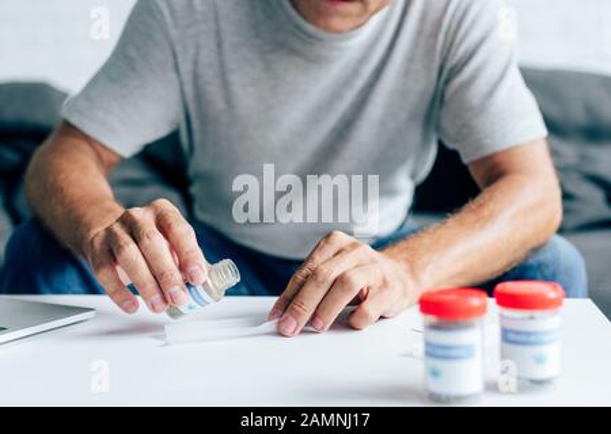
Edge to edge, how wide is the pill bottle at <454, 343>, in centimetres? Close to 4.1 centimetres.
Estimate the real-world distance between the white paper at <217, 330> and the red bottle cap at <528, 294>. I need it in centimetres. I'd say 29.4 centimetres.
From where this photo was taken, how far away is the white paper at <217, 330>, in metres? 1.109 metres.
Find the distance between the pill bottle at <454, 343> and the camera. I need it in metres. It's 0.919 metres away.
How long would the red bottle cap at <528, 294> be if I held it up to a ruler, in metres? It comes to about 0.051 metres.
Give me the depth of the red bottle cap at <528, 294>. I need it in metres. It's 0.944 metres away.
